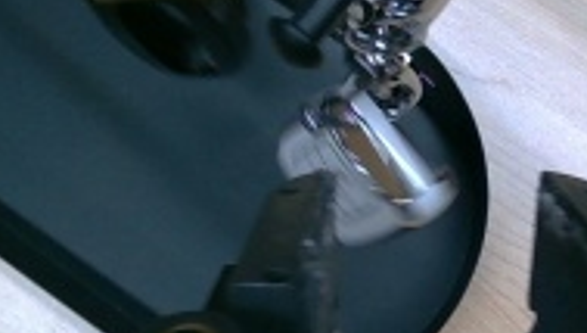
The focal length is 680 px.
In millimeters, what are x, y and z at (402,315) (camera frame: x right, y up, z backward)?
(43, -59, -262)

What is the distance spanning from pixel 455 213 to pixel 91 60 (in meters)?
0.16

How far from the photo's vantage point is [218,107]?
0.931 feet

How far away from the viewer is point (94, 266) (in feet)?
0.92

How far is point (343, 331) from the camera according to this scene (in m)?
0.26

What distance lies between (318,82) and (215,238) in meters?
0.07

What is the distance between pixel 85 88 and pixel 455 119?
15.1cm

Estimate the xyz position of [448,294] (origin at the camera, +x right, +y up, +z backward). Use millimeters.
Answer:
(62, -51, -261)

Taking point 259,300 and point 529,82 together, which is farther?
point 529,82

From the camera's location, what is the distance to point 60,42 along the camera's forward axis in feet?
0.97

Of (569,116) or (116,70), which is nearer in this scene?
(569,116)

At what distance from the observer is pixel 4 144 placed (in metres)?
0.29

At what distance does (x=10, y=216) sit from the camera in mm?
288

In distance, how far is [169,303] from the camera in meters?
0.27

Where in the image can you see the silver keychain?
(374,160)

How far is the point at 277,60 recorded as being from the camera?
0.930 feet
